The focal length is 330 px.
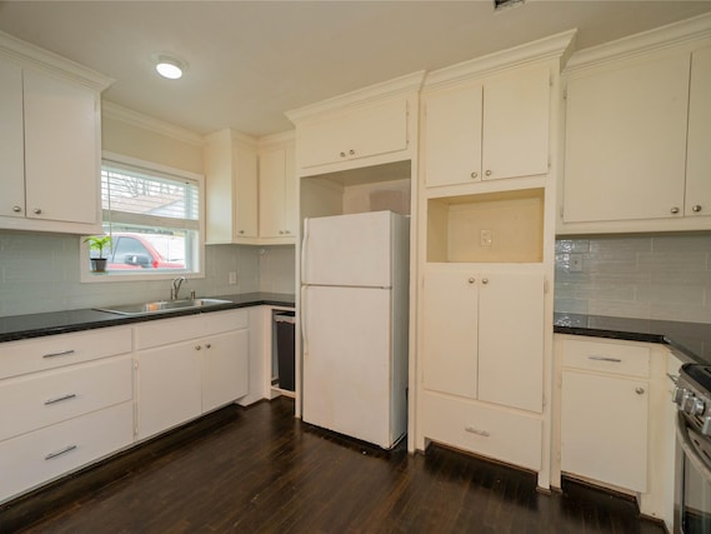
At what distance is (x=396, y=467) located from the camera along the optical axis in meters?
2.09

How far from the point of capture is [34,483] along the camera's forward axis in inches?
64.0

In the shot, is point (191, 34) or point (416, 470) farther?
point (416, 470)

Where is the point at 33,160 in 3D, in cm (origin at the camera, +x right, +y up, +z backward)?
(-183, 60, -180)

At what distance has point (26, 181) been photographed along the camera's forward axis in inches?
70.1

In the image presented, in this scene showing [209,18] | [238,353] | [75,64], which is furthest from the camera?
[238,353]

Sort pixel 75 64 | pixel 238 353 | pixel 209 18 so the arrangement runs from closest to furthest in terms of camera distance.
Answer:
pixel 209 18 < pixel 75 64 < pixel 238 353

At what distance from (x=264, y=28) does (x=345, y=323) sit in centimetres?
180

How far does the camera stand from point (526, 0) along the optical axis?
1.54m

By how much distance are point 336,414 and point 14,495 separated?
176cm

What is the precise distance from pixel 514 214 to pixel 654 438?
1.43 meters

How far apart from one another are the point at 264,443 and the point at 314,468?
1.50ft

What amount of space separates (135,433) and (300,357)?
118 centimetres

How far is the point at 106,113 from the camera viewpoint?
2.42 meters

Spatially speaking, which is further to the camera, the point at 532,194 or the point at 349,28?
the point at 532,194

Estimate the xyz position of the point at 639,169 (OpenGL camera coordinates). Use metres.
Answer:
(1.53, 0.53, -1.88)

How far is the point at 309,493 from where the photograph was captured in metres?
1.81

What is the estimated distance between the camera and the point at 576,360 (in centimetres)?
187

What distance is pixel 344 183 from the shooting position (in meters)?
2.97

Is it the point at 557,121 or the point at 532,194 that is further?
the point at 532,194

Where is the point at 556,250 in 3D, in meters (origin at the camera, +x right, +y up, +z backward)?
(1.38, 0.11, -2.36)

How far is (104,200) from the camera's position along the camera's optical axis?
2461 mm

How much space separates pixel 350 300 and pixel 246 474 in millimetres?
1223
